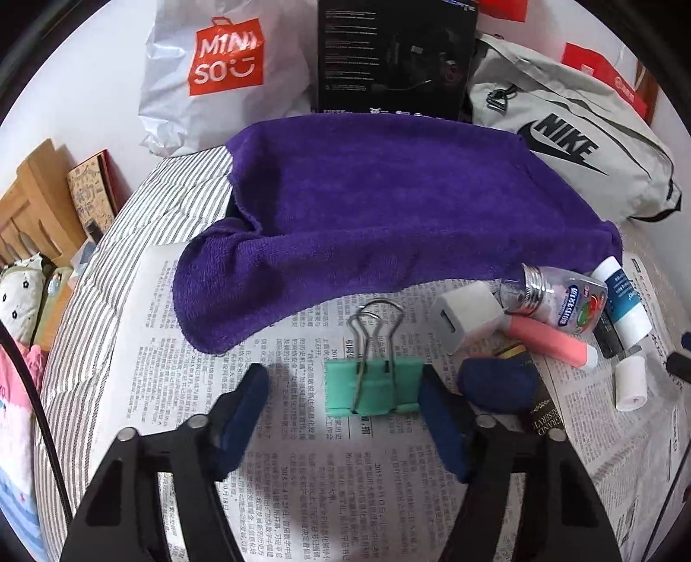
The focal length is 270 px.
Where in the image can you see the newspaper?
(302,475)

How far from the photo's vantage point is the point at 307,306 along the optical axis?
0.471 feet

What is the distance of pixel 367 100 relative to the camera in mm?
290

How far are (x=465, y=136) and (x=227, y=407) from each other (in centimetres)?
35.6

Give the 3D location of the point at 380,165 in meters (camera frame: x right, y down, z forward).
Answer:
(0.037, -0.128, 0.227)

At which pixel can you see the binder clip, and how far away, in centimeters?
(373,385), 11.2 centimeters

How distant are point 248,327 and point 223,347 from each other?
0.017 metres

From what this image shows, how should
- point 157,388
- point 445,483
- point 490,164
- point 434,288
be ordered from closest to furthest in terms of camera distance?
point 445,483
point 157,388
point 434,288
point 490,164

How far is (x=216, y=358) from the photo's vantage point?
0.411 feet

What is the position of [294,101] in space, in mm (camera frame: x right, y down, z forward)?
(-62, -261, 273)

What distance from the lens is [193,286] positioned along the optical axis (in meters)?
0.108

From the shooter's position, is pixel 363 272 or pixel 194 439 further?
pixel 363 272

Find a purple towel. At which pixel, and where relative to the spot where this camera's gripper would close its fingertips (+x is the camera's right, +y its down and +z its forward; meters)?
(388, 207), offset (0.036, -0.104, 0.058)

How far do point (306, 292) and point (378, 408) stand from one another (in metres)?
0.069

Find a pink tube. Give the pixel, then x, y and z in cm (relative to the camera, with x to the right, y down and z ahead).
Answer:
(549, 341), at (12.2, 2.4, 12.0)

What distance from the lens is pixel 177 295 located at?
0.354 feet

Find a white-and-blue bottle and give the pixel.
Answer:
(622, 298)

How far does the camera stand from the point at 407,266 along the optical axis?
138mm

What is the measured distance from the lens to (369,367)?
0.117 metres

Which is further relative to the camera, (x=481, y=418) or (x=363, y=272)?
(x=363, y=272)

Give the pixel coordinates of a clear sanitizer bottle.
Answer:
(557, 298)

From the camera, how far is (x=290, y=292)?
0.449ft

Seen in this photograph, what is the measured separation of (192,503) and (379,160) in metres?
0.276
